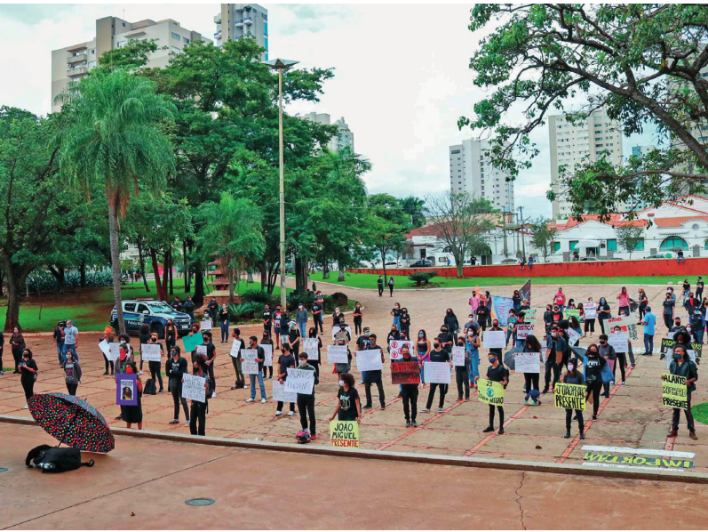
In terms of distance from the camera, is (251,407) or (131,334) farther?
(131,334)

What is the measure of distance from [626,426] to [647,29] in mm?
7663

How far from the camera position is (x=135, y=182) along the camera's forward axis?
24.1m

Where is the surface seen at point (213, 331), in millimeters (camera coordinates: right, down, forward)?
(-6850, 3185, 31989)

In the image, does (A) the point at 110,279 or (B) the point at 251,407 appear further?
(A) the point at 110,279

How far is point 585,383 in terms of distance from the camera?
13.0 metres

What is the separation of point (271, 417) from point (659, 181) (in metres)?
10.8

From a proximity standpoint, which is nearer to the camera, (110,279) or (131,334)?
(131,334)

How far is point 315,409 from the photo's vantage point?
51.5 ft

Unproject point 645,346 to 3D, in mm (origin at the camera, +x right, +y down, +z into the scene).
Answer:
(9654, 2667, 22203)

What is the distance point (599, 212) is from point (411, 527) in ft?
36.1

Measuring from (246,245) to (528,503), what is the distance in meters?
29.6

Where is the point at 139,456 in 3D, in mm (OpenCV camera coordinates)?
(-3225, 2869, 9842)

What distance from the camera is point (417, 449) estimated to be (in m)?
12.0

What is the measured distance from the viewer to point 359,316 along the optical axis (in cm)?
2735

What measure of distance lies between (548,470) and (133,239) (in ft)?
112

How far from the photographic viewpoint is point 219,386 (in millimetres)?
19013

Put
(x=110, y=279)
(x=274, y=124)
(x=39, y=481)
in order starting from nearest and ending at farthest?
(x=39, y=481) → (x=274, y=124) → (x=110, y=279)

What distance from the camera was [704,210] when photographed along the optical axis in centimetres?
7501

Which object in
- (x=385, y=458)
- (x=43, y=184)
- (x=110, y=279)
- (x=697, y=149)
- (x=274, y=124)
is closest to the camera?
(x=385, y=458)

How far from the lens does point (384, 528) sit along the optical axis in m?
7.13

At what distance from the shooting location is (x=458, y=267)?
67.5m

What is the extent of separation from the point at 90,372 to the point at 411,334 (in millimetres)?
14692
